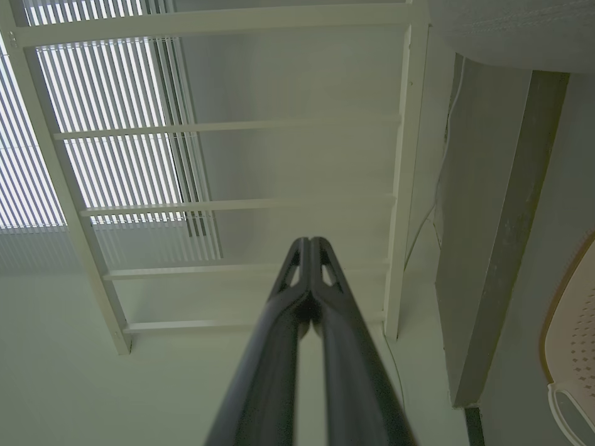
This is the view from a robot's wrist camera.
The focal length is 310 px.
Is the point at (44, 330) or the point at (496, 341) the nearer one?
point at (496, 341)

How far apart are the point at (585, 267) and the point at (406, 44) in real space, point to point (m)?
0.519

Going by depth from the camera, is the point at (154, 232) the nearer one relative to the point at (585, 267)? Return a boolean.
False

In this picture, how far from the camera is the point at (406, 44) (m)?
0.624

